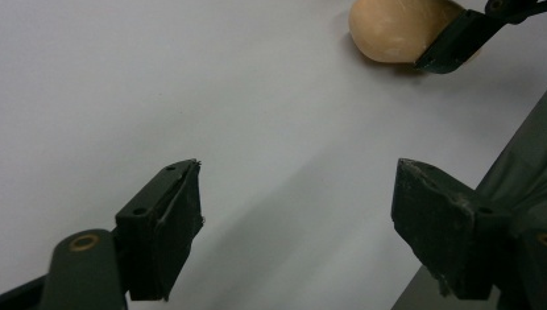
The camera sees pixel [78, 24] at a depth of 17.8 centimetres.
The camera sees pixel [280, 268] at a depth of 12.8 centimetres.
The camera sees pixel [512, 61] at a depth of 21.5 centimetres.
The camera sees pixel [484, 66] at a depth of 20.7 centimetres.
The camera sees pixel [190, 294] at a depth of 11.8 centimetres.
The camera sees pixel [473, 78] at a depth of 20.0 centimetres.
